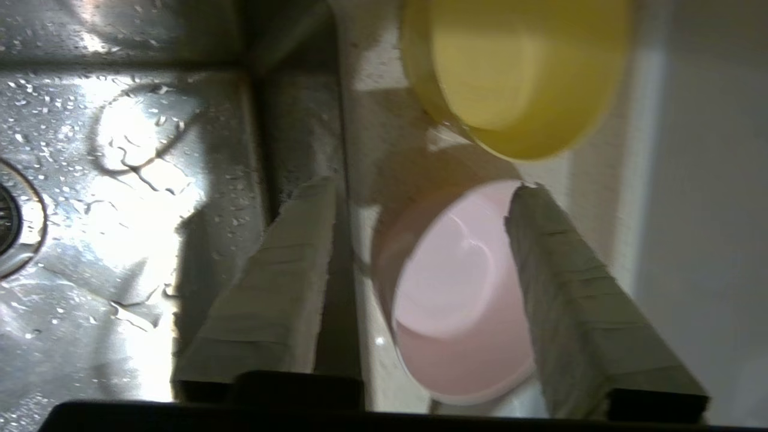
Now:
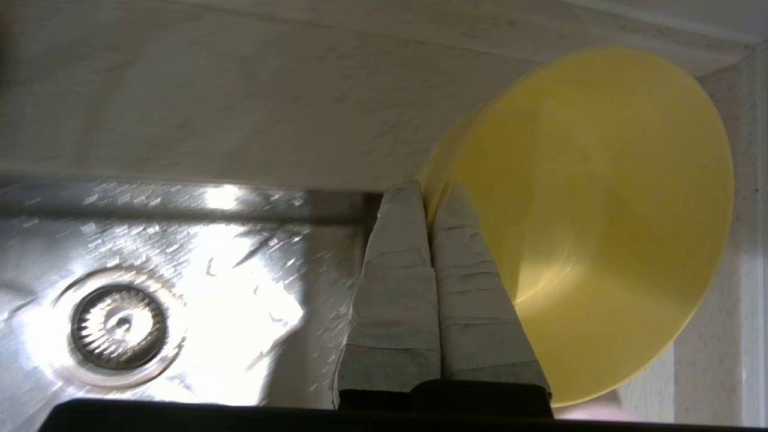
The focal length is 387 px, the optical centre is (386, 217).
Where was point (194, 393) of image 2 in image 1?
[76, 290]
